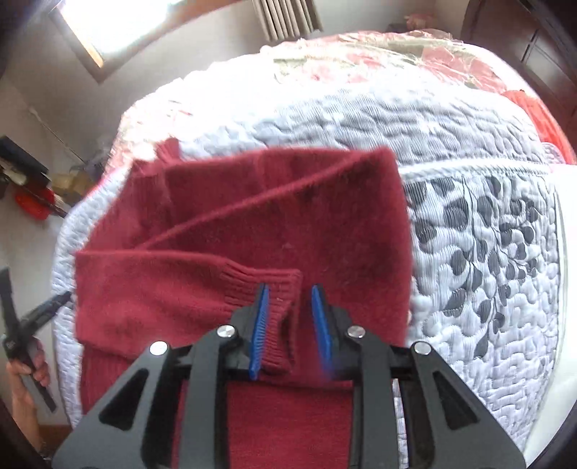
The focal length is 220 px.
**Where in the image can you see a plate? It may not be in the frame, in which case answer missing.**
missing

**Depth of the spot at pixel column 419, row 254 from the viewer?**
148 millimeters.

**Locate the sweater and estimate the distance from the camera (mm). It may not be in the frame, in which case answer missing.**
column 252, row 202, 181 millimeters

